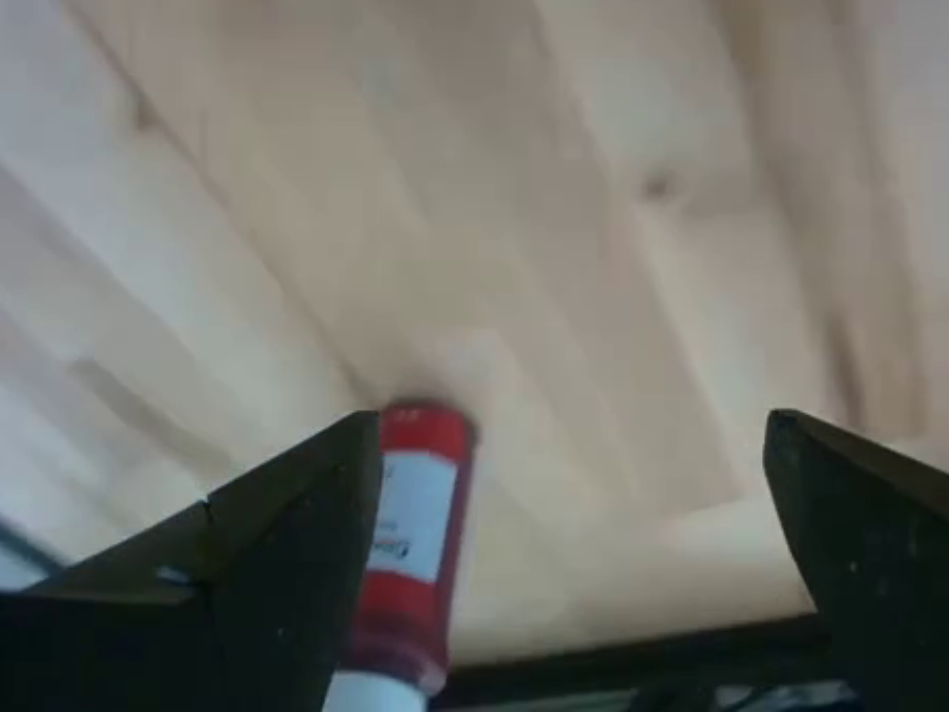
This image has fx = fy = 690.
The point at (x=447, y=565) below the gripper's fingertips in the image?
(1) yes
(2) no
(1)
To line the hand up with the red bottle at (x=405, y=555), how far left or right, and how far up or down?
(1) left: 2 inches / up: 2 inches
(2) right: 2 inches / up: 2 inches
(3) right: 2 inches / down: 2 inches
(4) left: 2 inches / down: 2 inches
(4)
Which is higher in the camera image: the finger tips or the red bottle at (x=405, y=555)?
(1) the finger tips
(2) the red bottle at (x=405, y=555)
(1)
